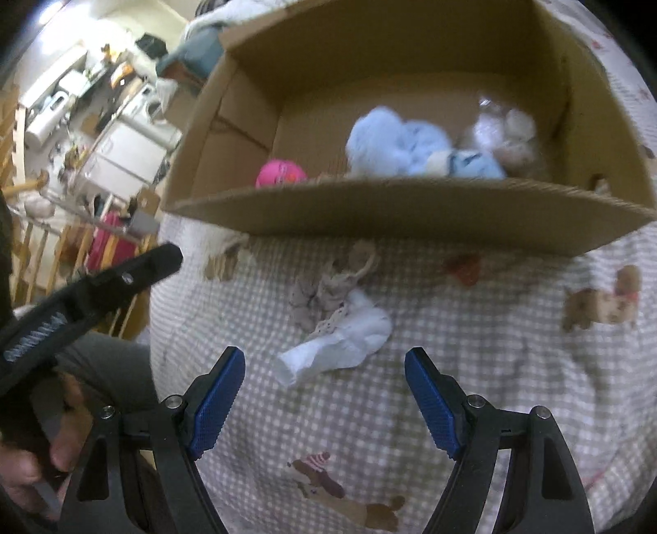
Relative to the camera, the spot at x=433, y=148 sits at a depth of 13.1 centimeters.
The 3D distance between the spot at x=437, y=348 and the spot at x=304, y=135 comes to 21.9 centimeters.
The spot at x=187, y=332 is at a depth of 21.9 centimeters.
From the lens, the spot at x=437, y=348 is about 12.9 centimeters away.
Along the camera's viewing axis, the spot at x=113, y=346 is 24.4 centimeters out.
